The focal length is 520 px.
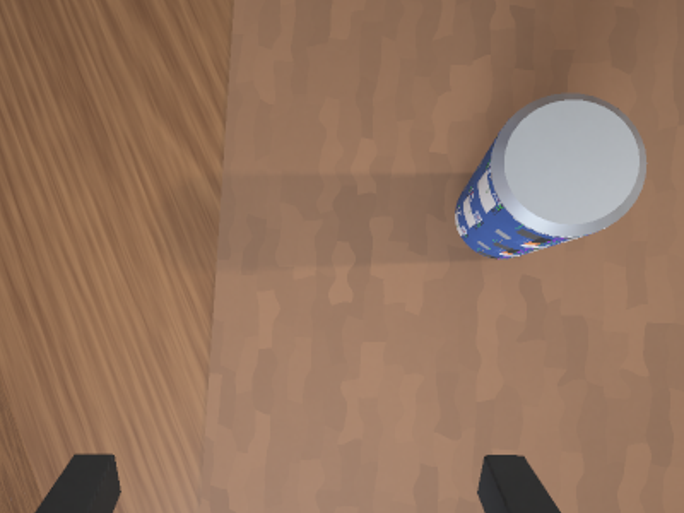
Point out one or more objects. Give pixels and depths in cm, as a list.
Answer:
- can (553, 176): 19.2 cm

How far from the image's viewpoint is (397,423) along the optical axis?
0.323 m

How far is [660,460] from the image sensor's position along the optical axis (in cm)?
30.6

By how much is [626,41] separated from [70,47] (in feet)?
1.208

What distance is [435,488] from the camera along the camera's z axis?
31.8 cm

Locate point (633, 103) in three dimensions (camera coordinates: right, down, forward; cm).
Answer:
(17.1, -9.0, 32.1)

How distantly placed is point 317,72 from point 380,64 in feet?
0.135

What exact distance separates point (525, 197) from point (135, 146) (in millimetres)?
272

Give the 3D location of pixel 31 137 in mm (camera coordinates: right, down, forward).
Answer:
(-225, -86, 366)

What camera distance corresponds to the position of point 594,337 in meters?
0.314

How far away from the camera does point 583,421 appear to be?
31.2 cm

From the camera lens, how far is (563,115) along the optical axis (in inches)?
7.61

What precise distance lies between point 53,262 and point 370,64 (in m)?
0.257

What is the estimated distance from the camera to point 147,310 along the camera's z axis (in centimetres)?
34.7

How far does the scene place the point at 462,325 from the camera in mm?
323
